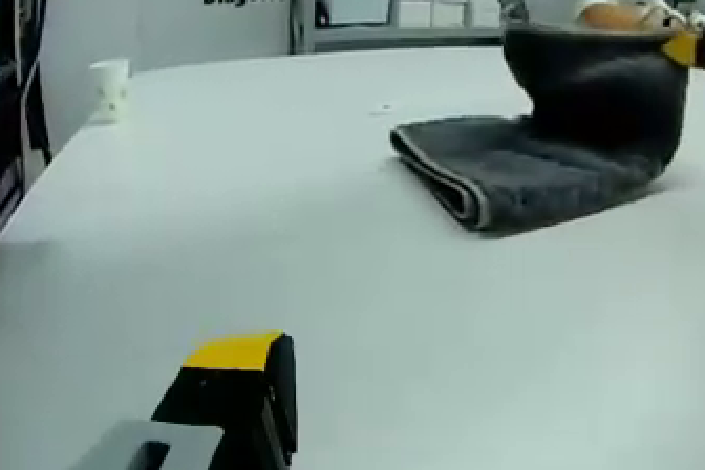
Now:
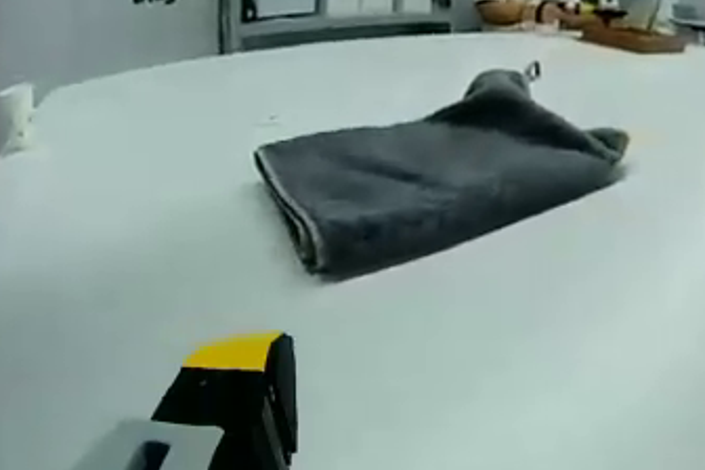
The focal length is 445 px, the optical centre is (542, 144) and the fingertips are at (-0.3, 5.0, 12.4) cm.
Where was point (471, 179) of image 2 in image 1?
[601, 161]
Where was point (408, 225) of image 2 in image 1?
[557, 193]
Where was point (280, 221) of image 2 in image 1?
[422, 191]
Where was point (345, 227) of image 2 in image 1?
[505, 191]
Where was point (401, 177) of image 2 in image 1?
[539, 156]
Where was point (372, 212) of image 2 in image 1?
[527, 181]
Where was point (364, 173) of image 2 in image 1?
[504, 151]
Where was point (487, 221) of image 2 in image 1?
[619, 196]
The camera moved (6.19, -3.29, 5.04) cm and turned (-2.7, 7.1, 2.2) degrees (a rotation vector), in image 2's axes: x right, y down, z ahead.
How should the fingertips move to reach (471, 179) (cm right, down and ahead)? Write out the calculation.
Match in image 1: (601, 161)
Lens distortion: small
Without the rotation = (601, 161) rotated by (2.7, -7.1, -2.2) degrees = (546, 139)
Disparity in x = 546 - 471 = 75 px
Pixels from centre = 546 - 542 = 4 px
Depth = (focal length * move right - pixels from centre * move ahead) / disparity = (445 * 6.19 - 4 * 5.04) / 75 = (2754.55 - 20.16) / 75 = 2734.39 / 75 = 36.5 cm
Right of the camera = (x - centre x) * depth / focal length = (471 - 542) * 36.5 / 445 = -5.8 cm
Down from the camera = (y - centre y) * depth / focal length = (179 - 144) * 36.5 / 445 = 2.9 cm
Offset = (right, down, depth) - fingertips = (-5.8, 2.9, 36.5) - (-0.3, 5.0, 12.4) = (-5.5, -2.1, 24.1) cm
Between the fingers? no
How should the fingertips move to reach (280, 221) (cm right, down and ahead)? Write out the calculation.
Match in image 1: (422, 191)
Lens distortion: too large to triangulate
Estimated depth: about 30.1 cm
Right of the camera: about -20.6 cm
Down from the camera: about 6.0 cm
Offset = (right, down, depth) - fingertips = (-20.6, 6.0, 30.1) - (-0.3, 5.0, 12.4) = (-20.3, 1.0, 17.7) cm
Between the fingers? no
